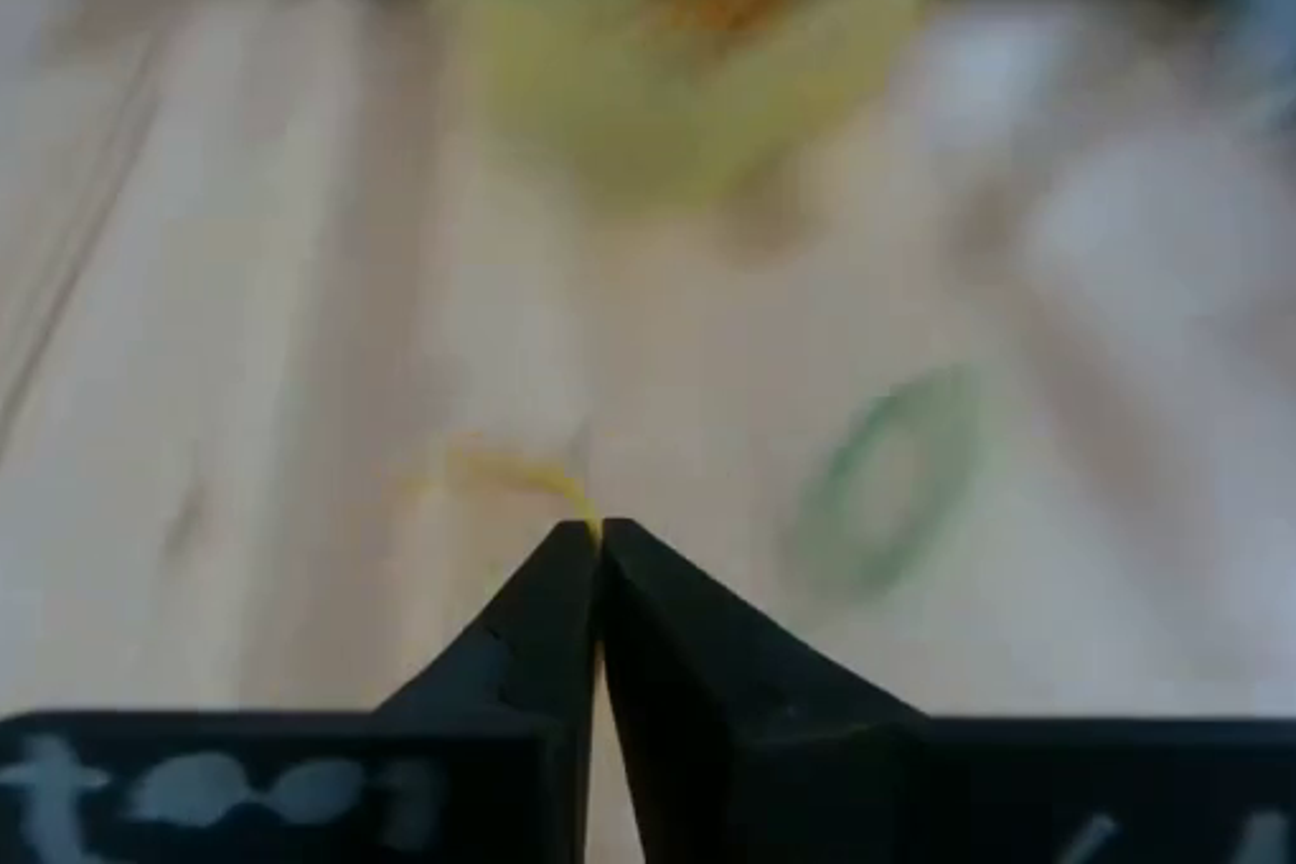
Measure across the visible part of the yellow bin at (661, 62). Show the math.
True size ≈ 16.8 cm
Edge pixels: (466, 77), (883, 77)
Apparent size = 883 - 466 = 417 px
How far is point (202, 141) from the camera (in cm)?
29.0
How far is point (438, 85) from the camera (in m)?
0.315
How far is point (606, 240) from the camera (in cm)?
26.7
